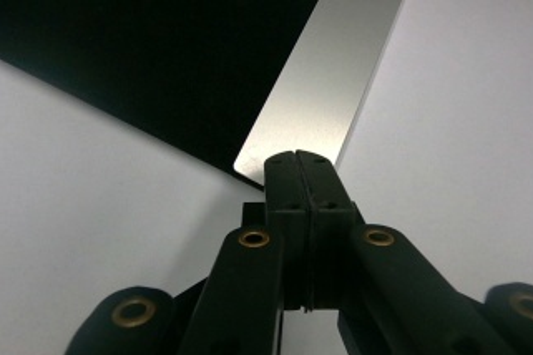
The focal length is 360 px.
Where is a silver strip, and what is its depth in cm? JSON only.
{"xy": [317, 92], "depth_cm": 12.5}
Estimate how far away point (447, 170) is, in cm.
12.9
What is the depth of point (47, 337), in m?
0.088
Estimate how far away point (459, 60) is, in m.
0.145
